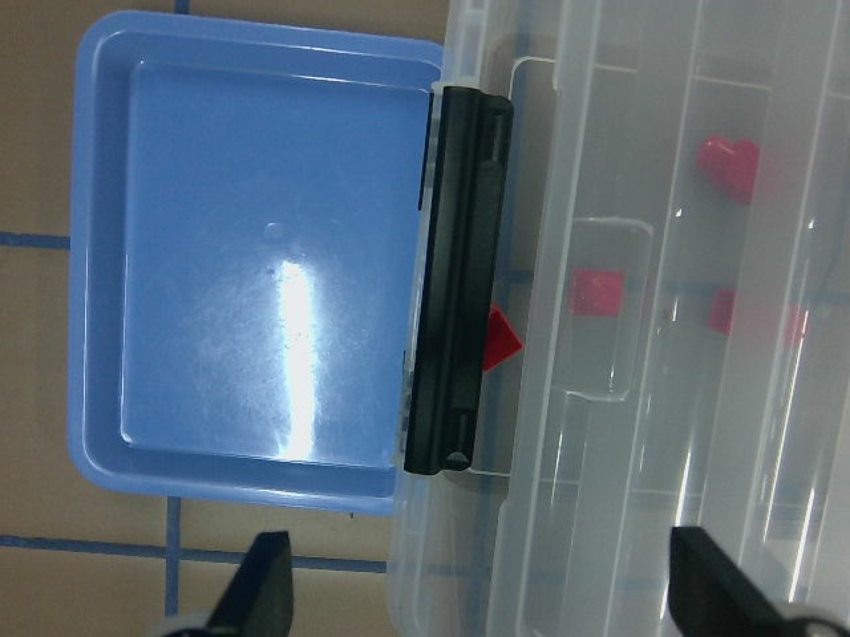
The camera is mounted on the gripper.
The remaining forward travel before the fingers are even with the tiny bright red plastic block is 29.3cm.
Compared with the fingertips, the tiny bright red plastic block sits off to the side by 19.7cm to the right.
